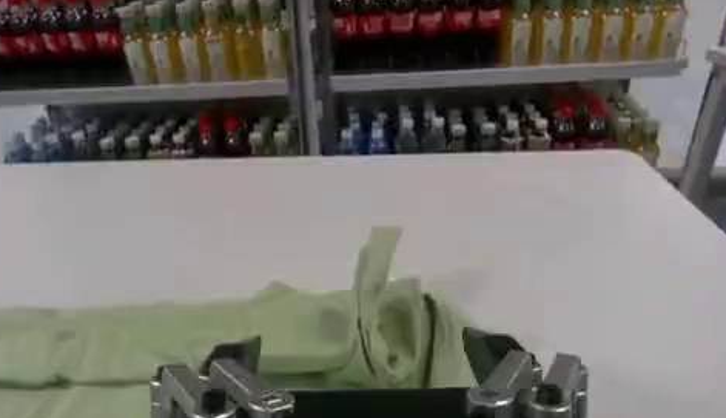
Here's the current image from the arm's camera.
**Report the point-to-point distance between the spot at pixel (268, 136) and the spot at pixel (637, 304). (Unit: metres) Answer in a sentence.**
The Euclidean distance from the spot at pixel (268, 136) to the spot at pixel (637, 304) measures 1.202m.

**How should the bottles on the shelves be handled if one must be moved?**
Grip gently and keep upright.

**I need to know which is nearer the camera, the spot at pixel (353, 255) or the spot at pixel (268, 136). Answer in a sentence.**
Looking at the spot at pixel (353, 255) and the spot at pixel (268, 136), the camera sits closer to the spot at pixel (353, 255).

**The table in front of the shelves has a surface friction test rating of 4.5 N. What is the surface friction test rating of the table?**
4.5 N.

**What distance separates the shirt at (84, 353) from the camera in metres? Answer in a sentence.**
The shirt at (84, 353) sits 0.346m from the camera.

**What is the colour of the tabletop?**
White.

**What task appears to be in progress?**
The gripper appears to be handling or folding a piece of fabric on a table.

